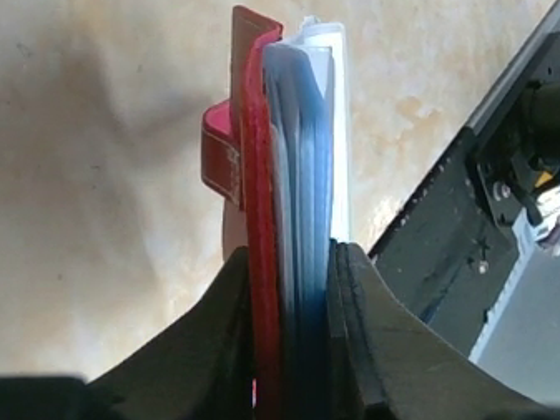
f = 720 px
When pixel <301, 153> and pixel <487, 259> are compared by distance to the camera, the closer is pixel <301, 153>.
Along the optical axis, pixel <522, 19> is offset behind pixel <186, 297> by ten inches.
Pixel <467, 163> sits eighteen inches from the camera.
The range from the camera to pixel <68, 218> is ten inches.
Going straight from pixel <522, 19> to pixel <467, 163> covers six inches.
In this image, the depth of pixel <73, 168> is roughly ten inches.
